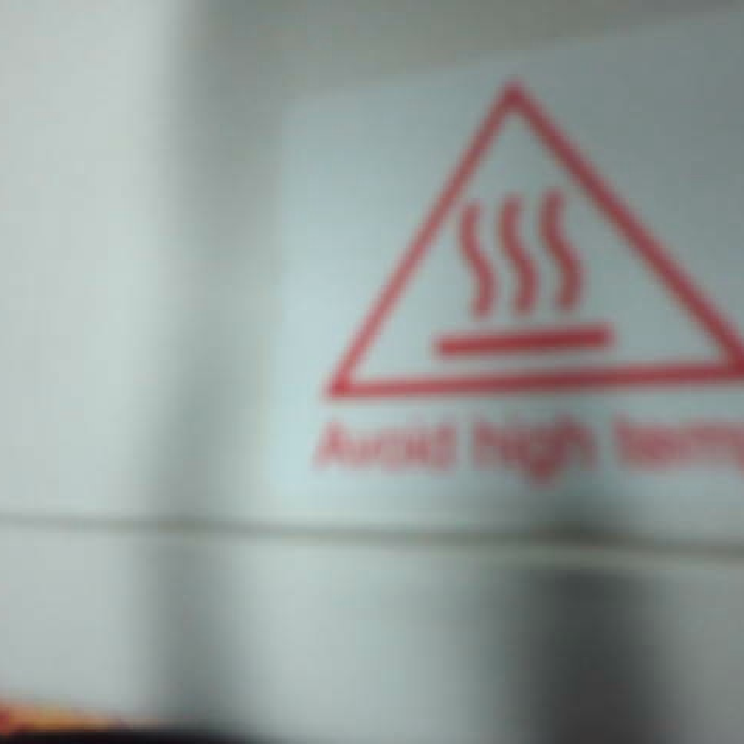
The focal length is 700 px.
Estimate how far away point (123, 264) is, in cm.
6.2
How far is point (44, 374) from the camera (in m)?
0.06
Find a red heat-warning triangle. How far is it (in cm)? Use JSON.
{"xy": [738, 363], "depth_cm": 4.0}
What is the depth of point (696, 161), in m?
0.04
